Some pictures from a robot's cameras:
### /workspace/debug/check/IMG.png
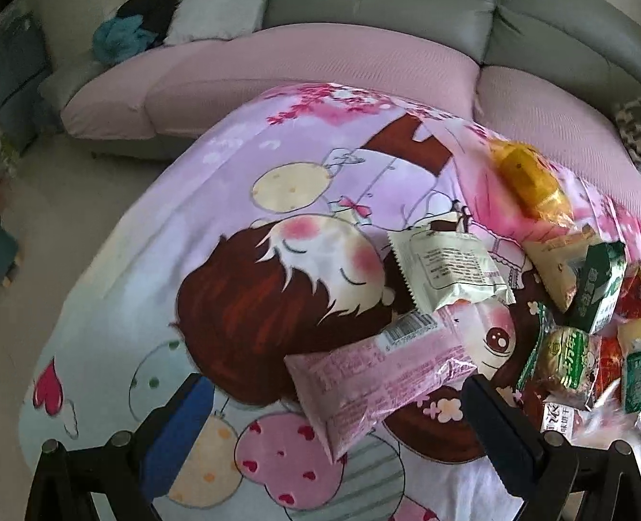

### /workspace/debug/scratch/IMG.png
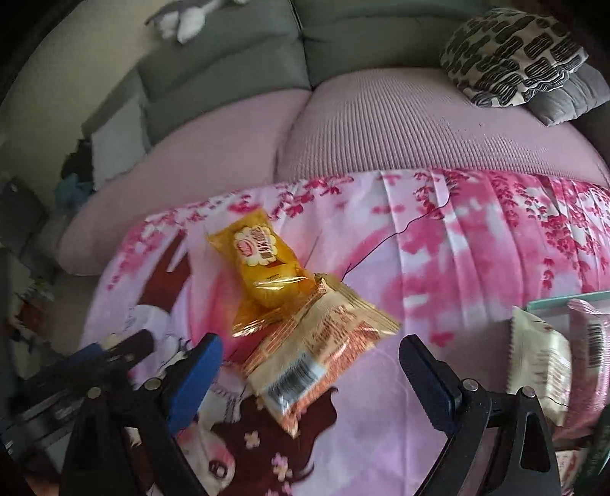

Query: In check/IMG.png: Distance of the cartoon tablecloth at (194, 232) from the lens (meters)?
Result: 0.219
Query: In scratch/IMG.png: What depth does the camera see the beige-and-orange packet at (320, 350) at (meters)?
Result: 0.127
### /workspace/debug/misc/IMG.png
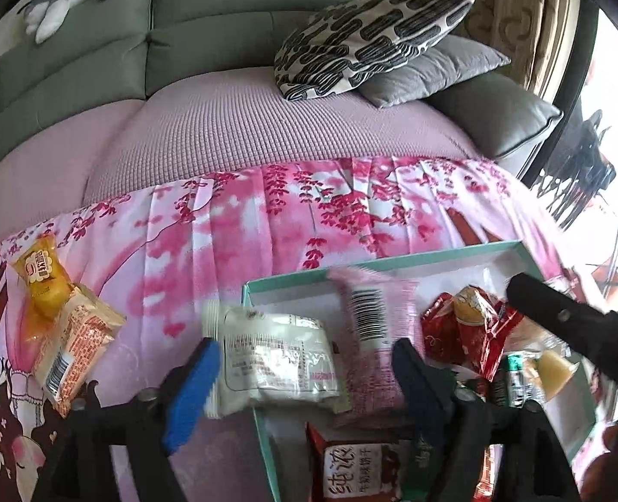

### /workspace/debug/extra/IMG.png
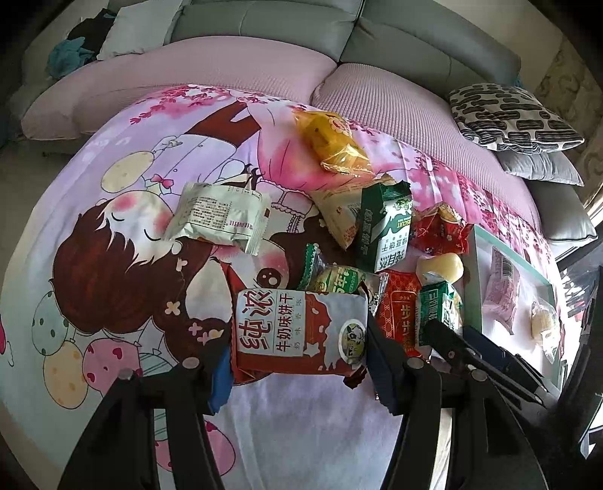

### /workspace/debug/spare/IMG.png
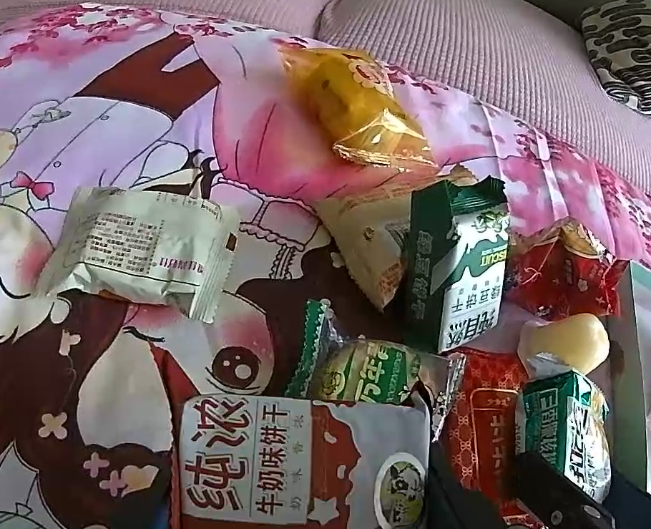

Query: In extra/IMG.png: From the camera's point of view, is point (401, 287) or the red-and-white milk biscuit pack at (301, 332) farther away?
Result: point (401, 287)
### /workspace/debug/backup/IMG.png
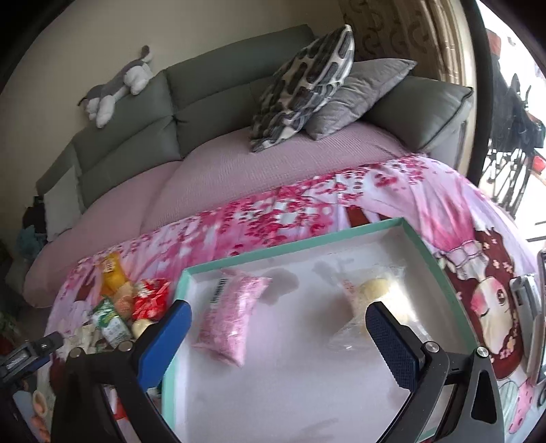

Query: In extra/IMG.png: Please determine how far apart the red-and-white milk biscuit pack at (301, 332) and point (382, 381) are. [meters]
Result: 0.041
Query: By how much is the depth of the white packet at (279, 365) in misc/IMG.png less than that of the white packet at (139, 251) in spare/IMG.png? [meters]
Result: 0.053
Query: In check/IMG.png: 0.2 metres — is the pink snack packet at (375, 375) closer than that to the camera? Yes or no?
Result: yes
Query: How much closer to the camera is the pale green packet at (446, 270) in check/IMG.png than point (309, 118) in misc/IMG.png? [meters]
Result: 0.207
